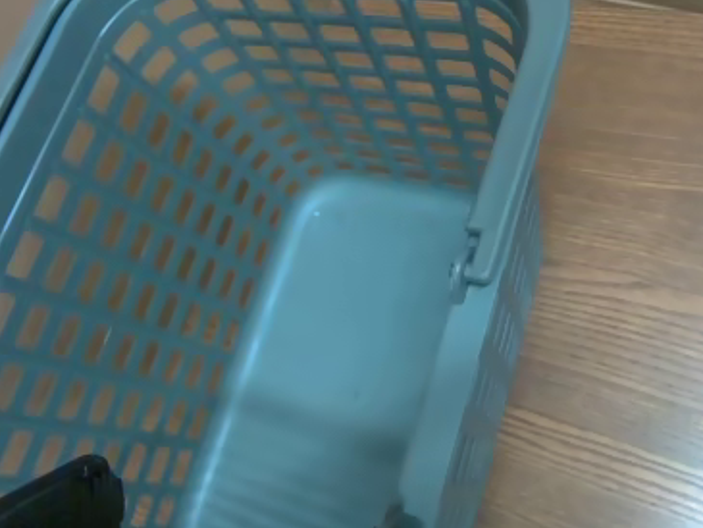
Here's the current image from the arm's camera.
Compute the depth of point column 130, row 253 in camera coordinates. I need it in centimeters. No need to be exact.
Roughly 44 cm.
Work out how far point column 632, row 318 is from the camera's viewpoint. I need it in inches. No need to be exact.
The camera is 18 in from point column 632, row 318.
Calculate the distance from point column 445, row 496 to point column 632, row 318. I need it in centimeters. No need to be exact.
About 30 cm, straight-line.
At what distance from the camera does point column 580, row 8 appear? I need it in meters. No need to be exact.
I'd estimate 0.56 m.
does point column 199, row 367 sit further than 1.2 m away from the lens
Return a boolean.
False
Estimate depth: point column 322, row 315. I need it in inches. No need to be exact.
About 22 in.
